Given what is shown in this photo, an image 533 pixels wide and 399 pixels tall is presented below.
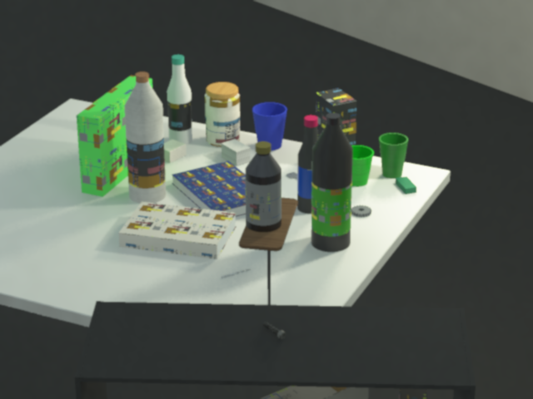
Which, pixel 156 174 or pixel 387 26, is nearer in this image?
pixel 156 174

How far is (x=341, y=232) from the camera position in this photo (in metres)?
3.18

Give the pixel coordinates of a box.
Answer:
(104,140)

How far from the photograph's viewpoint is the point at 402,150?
11.436 feet

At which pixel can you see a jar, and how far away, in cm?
(221, 113), 363.7 cm

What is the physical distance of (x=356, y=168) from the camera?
3453mm

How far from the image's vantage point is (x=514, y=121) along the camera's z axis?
581.3cm

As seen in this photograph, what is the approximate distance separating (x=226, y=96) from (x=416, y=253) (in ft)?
4.74

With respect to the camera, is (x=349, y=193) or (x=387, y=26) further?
(x=387, y=26)

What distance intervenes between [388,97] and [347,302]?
3.10 meters

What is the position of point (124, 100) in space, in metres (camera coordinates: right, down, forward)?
(-0.339, -0.235, 3.452)

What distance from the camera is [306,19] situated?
6.87 metres

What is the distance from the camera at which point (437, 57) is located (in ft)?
20.71

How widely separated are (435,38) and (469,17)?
0.768 feet

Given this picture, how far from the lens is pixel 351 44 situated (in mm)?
6583

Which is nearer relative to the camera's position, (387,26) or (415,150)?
(415,150)

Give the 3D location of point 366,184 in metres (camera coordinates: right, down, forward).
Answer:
(0.243, -0.037, 3.497)

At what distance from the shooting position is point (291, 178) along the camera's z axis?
352.3 cm

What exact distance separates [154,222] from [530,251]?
1.98 m
